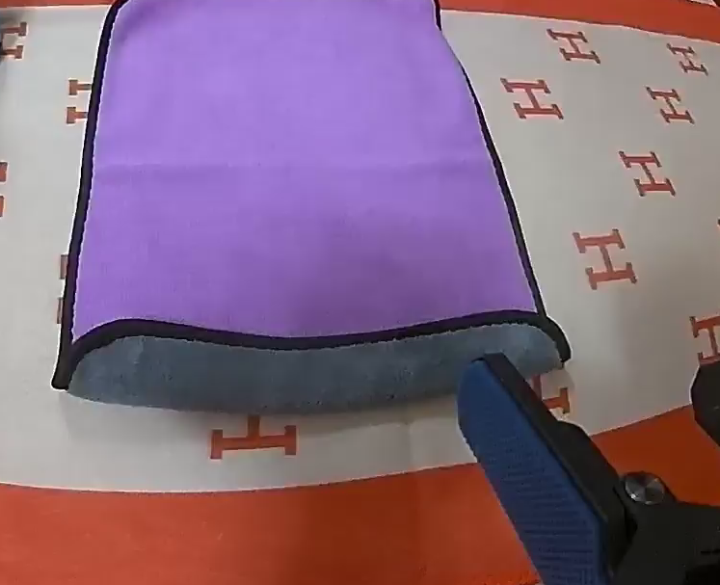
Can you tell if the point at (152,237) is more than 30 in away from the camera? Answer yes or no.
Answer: no
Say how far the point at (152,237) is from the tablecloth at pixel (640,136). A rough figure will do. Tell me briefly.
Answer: Straight line: 16 in.
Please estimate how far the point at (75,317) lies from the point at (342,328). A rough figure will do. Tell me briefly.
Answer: ~6 in
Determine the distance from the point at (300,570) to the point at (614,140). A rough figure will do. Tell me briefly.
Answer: Looks like 16 in.
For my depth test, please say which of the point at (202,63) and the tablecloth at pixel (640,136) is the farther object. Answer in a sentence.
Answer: I think the tablecloth at pixel (640,136).
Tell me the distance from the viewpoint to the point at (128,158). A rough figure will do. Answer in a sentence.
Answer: I'd estimate 14 in.
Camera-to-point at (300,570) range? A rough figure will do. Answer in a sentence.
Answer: It's roughly 11 in from the lens.
